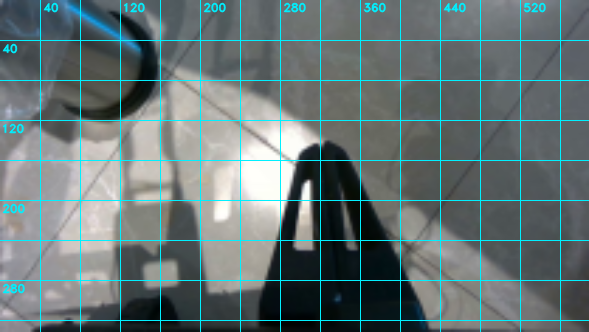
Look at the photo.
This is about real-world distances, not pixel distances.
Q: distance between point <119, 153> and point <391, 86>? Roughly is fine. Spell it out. Fifty-six centimetres.
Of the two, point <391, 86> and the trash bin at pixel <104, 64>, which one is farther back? Point <391, 86>.
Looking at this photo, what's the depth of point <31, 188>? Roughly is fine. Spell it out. Sixty-four centimetres.
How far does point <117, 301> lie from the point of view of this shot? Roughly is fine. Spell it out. Sixty-two centimetres.
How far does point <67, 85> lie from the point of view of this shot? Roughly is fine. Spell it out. Forty-seven centimetres.
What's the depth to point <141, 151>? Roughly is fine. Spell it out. Sixty-three centimetres.
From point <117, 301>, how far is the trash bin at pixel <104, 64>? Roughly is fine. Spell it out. Forty-six centimetres.
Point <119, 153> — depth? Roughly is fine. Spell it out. Sixty-three centimetres.
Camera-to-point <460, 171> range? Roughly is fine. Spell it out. Fifty-eight centimetres.
